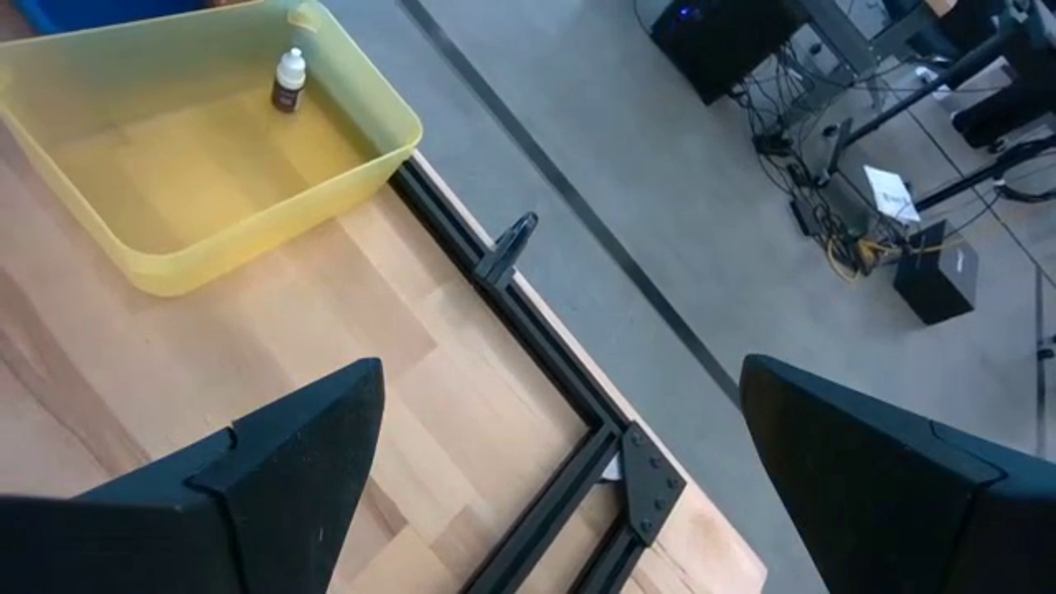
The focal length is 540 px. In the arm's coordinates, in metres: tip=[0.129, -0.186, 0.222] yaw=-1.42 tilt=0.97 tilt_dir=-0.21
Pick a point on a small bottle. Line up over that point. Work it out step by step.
Small bottle: at (291, 75)
Spot straight below the gripper: (347, 521)
Offset right in the image ≈ -0.088 m
Offset up in the image ≈ 0.260 m
Image right, in the arm's axes = (cos(yaw), sin(yaw)) = (cos(-1.42), sin(-1.42)) = (0.150, -0.989)
Image up, in the arm's axes = (-sin(yaw), cos(yaw)) = (0.989, 0.150)
Move = offset right · image right + offset up · image up = -0.088 · (0.150, -0.989) + 0.260 · (0.989, 0.150) = (0.244, 0.126) m
Target = tip + move = (0.129, -0.186) + (0.244, 0.126) = (0.373, -0.060) m
Length of the move = √(0.244² + 0.126²) = 0.275 m
Lined up before moving (within 0.02 m)? 0.275 ≥ 0.02, so no
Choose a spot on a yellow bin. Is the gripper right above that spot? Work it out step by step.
Yellow bin: at (195, 175)
Spot straight below the gripper: (347, 521)
Offset right in the image ≈ -0.124 m
Offset up in the image ≈ 0.188 m
Image right, in the arm's axes = (cos(yaw), sin(yaw)) = (cos(-1.42), sin(-1.42)) = (0.150, -0.989)
Image up, in the arm's axes = (-sin(yaw), cos(yaw)) = (0.989, 0.150)
Move = offset right · image right + offset up · image up = -0.124 · (0.150, -0.989) + 0.188 · (0.989, 0.150) = (0.167, 0.151) m
Target = tip + move = (0.129, -0.186) + (0.167, 0.151) = (0.296, -0.035) m
Length of the move = √(0.167² + 0.151²) = 0.225 m
Lined up (within 0.02 m)? 0.225 ≥ 0.02, so no
